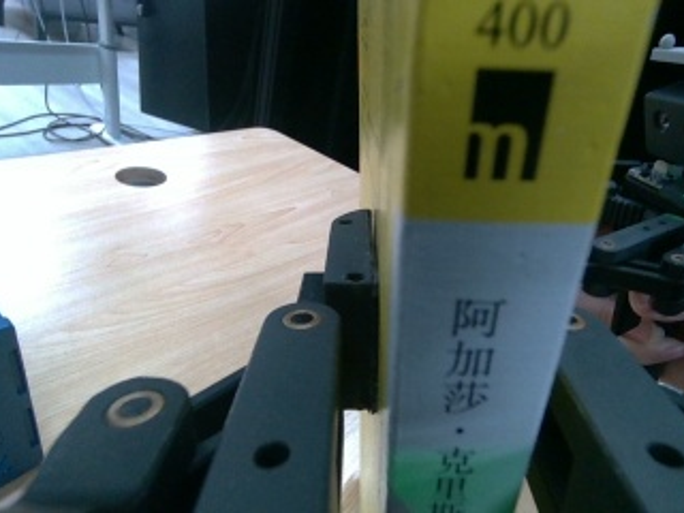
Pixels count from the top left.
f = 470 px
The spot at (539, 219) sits 4.6 centimeters from the camera.
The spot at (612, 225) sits 20.5 centimeters from the camera.
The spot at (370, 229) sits 10.9 centimeters from the camera.
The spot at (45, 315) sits 31.8 centimeters from the camera.
